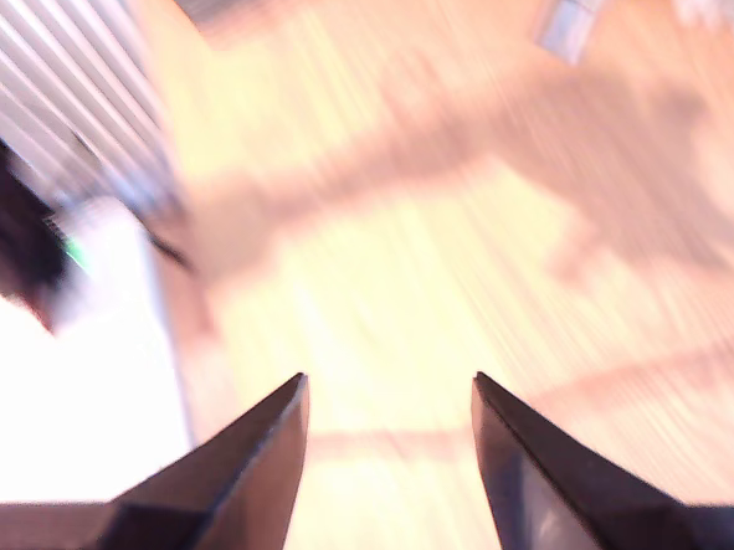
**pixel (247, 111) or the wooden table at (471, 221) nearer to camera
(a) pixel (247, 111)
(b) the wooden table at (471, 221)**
b

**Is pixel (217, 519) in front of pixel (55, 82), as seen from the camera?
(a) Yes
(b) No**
a

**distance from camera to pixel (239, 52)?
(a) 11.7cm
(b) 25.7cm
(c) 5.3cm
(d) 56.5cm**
d

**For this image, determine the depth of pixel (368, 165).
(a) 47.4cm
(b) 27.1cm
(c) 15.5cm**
a

